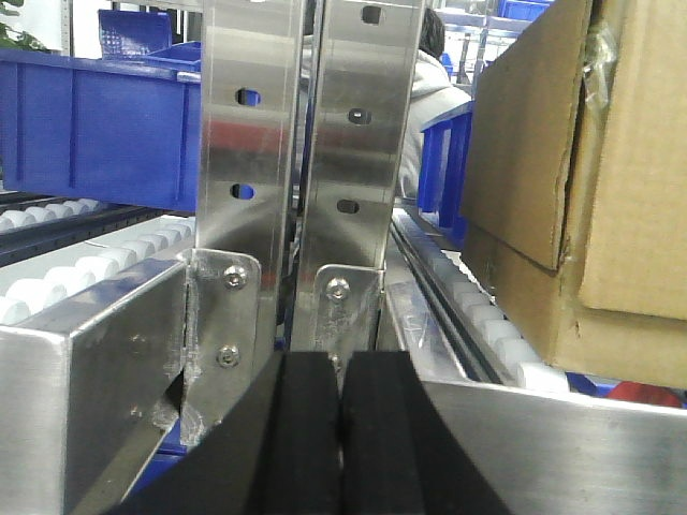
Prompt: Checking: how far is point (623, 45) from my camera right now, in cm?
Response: 23.8 centimetres.

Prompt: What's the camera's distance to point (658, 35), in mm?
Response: Depth: 231 millimetres.

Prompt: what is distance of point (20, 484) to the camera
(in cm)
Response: Point (20, 484) sits about 16.8 centimetres away.

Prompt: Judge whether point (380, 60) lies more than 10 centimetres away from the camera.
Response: Yes.

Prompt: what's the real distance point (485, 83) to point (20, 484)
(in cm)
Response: Around 52.2 centimetres.

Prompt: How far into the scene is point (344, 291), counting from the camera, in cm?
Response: It's about 30.5 centimetres away.

